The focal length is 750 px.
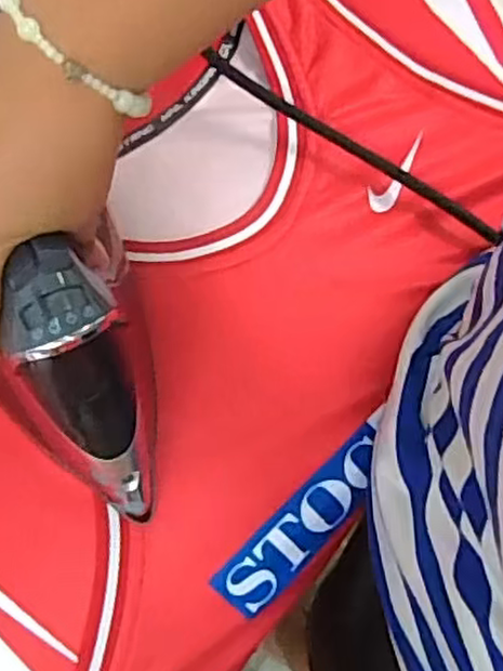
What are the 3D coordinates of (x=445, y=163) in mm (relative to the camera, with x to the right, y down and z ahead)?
(126, -114, 495)

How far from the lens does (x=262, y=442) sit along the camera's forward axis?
1.433ft

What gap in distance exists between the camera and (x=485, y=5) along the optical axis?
527mm

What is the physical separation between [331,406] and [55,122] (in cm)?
24.6

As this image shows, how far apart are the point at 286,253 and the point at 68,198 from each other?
0.663ft

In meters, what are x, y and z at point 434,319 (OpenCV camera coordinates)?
(0.100, -0.010, 0.421)

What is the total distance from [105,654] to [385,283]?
10.53 inches

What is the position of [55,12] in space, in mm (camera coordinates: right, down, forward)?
(-67, -111, 248)

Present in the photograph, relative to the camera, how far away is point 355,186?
481mm

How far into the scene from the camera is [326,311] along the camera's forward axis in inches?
18.22

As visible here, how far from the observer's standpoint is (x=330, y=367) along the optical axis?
454 mm

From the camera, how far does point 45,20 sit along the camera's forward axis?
250 millimetres

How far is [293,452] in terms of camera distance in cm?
43.8

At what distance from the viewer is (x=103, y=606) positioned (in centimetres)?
40.3

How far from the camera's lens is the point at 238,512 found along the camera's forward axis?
425 millimetres
